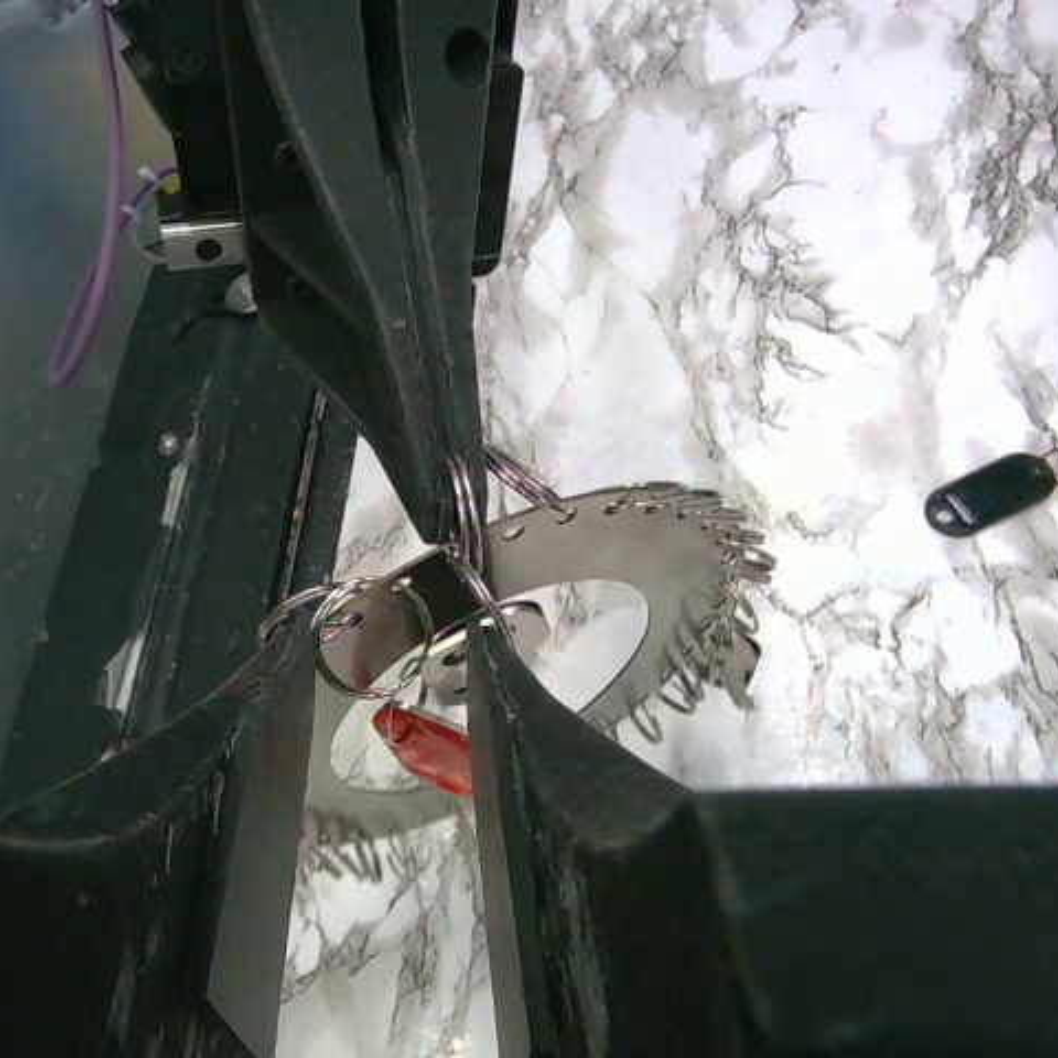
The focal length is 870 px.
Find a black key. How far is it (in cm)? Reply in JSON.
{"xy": [984, 497], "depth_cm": 33.4}
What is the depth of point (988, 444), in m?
0.346
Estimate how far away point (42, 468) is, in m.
0.485
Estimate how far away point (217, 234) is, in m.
0.194
